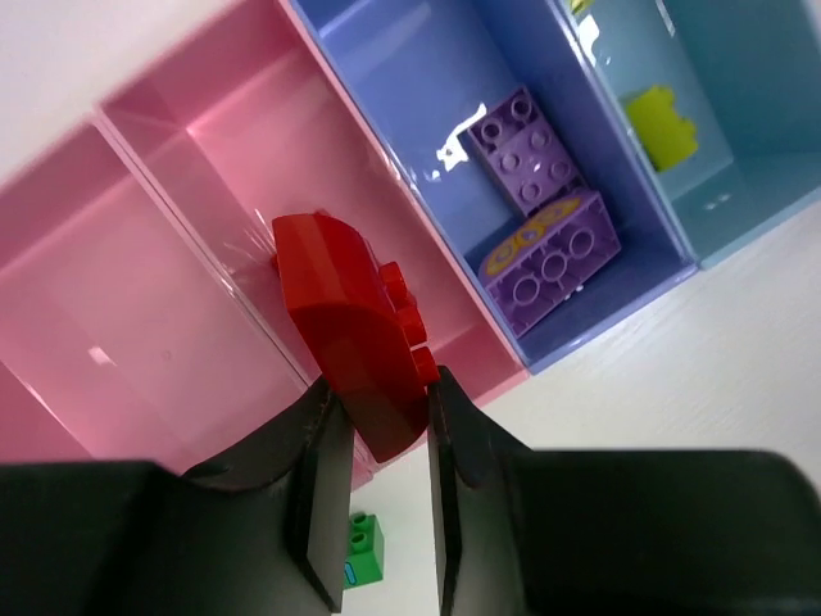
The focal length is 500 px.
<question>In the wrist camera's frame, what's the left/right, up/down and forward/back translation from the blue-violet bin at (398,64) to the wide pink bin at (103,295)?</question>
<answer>14.8 cm to the left, 10.5 cm down, 2.0 cm forward</answer>
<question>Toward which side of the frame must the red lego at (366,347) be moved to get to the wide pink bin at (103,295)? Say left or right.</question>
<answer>left</answer>
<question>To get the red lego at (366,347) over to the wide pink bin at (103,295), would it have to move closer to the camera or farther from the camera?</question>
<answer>farther</answer>
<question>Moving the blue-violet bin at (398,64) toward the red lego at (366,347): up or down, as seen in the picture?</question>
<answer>down</answer>
